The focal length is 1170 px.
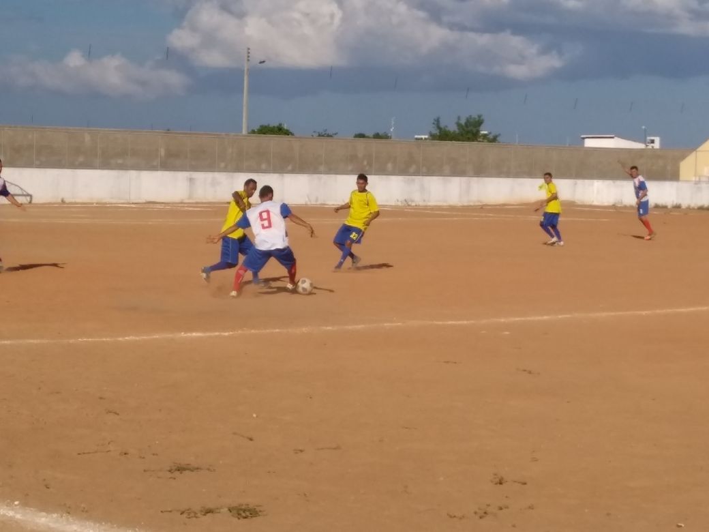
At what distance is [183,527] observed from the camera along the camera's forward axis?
5859mm

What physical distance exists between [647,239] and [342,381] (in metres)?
20.5

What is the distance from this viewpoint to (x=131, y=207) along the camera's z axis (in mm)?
42500

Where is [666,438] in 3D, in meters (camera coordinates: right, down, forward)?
(2.12, 1.17, 7.93)

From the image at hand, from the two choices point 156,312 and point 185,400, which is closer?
point 185,400

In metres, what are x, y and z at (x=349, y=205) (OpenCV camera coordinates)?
(-0.08, -0.98, 19.02)

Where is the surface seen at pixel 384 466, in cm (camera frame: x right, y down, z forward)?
(18, 122, 711)

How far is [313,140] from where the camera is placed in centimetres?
4978

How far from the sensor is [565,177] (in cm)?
5347

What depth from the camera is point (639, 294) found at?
55.3 ft

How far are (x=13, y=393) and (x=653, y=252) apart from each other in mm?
18470

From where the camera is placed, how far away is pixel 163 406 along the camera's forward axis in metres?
8.67

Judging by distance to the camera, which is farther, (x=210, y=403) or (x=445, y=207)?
(x=445, y=207)

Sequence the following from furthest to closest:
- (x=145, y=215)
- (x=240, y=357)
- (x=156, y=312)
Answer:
1. (x=145, y=215)
2. (x=156, y=312)
3. (x=240, y=357)

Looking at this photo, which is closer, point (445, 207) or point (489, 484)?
point (489, 484)

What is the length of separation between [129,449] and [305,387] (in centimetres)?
234

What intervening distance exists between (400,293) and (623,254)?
9300 mm

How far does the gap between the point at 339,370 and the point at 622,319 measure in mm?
5073

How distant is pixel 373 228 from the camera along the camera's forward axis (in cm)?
3200

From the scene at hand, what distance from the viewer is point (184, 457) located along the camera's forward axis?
23.8 ft

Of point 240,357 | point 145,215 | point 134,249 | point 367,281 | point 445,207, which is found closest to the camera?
point 240,357

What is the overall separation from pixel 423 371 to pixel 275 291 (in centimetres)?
618

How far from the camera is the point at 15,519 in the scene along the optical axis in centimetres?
588
